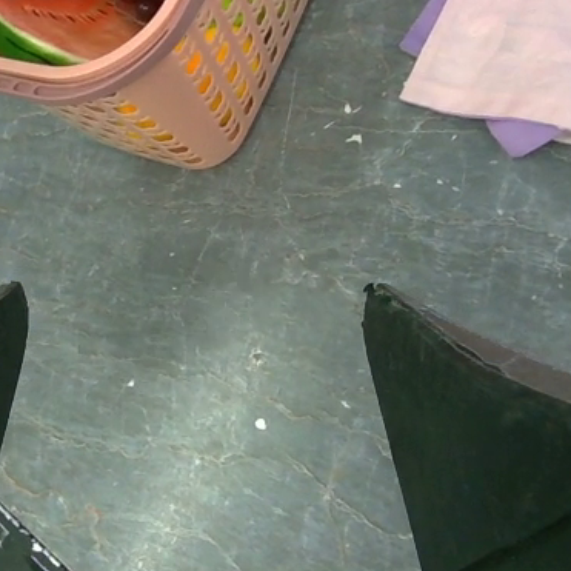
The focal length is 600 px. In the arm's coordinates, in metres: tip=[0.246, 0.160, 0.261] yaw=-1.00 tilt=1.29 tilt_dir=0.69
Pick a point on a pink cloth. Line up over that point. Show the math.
Pink cloth: pixel (560, 30)
Going straight down, the gripper lands at: (354, 390)
Offset right in the picture ≈ 0.153 m
Offset up in the picture ≈ 0.212 m
Picture right, in the arm's axes = (cos(yaw), sin(yaw)) = (cos(-1.00), sin(-1.00)) = (0.540, -0.841)
Picture up, in the arm's axes = (-sin(yaw), cos(yaw)) = (0.841, 0.540)
Move = offset right × picture right + offset up × picture up = 0.153 × (0.540, -0.841) + 0.212 × (0.841, 0.540) = (0.261, -0.014) m
Target = tip + move = (0.246, 0.160) + (0.261, -0.014) = (0.507, 0.146) m
Distance to move = √(0.261² + (-0.014)²) = 0.261 m
Lined up to begin with (within 0.02 m)? 0.261 ≥ 0.02, so no
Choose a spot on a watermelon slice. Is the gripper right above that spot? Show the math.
Watermelon slice: pixel (51, 30)
Going straight down, the gripper lands at: (354, 390)
Offset right in the picture ≈ -0.160 m
Offset up in the picture ≈ 0.231 m
Picture right, in the arm's axes = (cos(yaw), sin(yaw)) = (cos(-1.00), sin(-1.00)) = (0.540, -0.841)
Picture up, in the arm's axes = (-sin(yaw), cos(yaw)) = (0.841, 0.540)
Move = offset right × picture right + offset up × picture up = -0.160 × (0.540, -0.841) + 0.231 × (0.841, 0.540) = (0.108, 0.259) m
Target = tip + move = (0.246, 0.160) + (0.108, 0.259) = (0.354, 0.419) m
Distance to move = √(0.108² + 0.259²) = 0.281 m
Lined up (within 0.02 m)? 0.281 ≥ 0.02, so no
